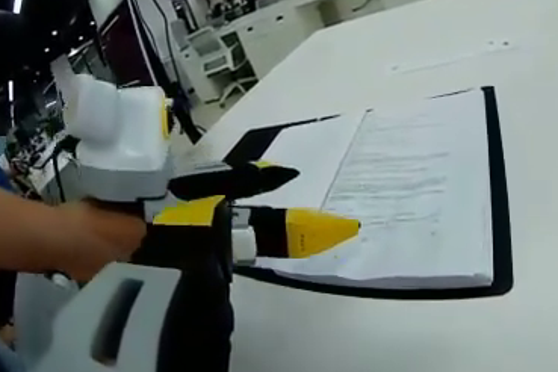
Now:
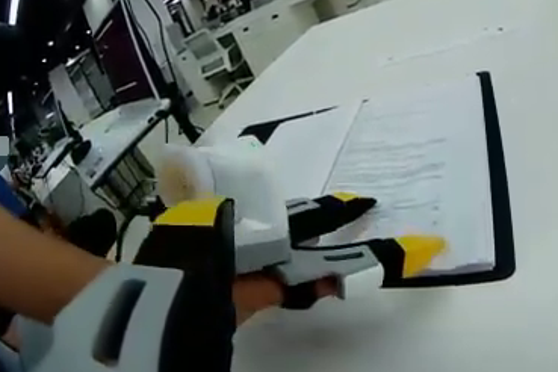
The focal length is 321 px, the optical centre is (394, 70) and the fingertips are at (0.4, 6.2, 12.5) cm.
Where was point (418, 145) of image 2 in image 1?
[420, 159]
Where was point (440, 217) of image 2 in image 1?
[441, 230]
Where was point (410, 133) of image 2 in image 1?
[413, 146]
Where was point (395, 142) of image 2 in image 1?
[398, 154]
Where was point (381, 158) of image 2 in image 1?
[383, 169]
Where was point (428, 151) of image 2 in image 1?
[431, 165]
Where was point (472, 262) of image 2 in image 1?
[471, 276]
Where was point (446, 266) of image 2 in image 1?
[446, 280]
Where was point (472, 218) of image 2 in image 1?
[472, 233]
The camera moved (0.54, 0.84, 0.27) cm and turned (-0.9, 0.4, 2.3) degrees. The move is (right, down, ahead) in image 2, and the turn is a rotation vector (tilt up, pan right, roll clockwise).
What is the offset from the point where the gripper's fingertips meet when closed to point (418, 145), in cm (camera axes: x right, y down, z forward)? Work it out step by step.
Same point in image 1: (420, 159)
Lens distortion: small
With the camera's turn undone = (420, 159) rotated by (0.9, -0.4, -2.3) degrees = (421, 152)
Shift in y = 152 - 145 = 7 px, too small to triangulate
Depth by eye ≈ 35.9 cm
Right of the camera ≈ 2.7 cm
Down from the camera ≈ 8.6 cm
From the fingertips = (right, down, depth) - fingertips = (2.7, 8.6, 35.9) - (0.4, 6.2, 12.5) = (2.3, 2.4, 23.4) cm
Between the fingers? no
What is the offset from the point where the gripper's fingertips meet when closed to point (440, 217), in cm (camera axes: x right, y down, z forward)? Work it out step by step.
Same point in image 1: (441, 230)
Lens distortion: too large to triangulate
Depth by eye ≈ 25.4 cm
Right of the camera ≈ 4.0 cm
Down from the camera ≈ 12.6 cm
From the fingertips = (right, down, depth) - fingertips = (4.0, 12.6, 25.4) - (0.4, 6.2, 12.5) = (3.6, 6.4, 12.9) cm
Between the fingers? no
